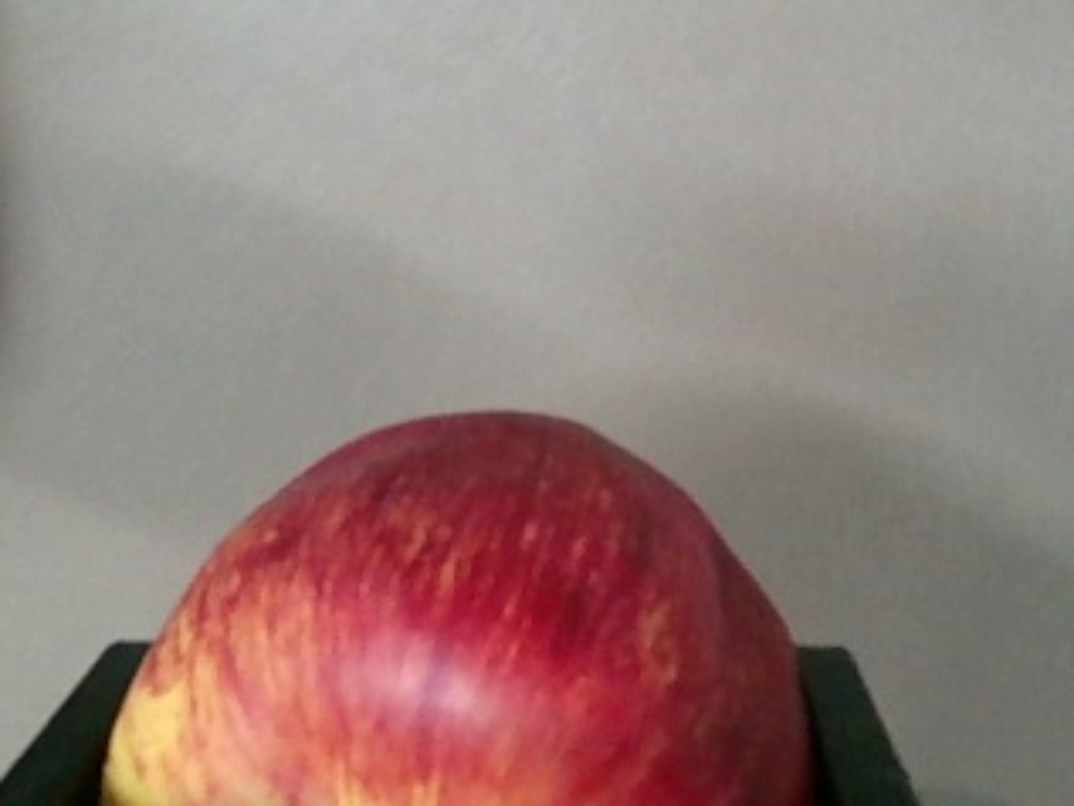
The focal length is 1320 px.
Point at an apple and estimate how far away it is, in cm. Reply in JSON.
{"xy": [462, 753], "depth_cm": 10.7}
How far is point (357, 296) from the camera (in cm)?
26.1
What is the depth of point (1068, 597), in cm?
24.7
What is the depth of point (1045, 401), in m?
0.244
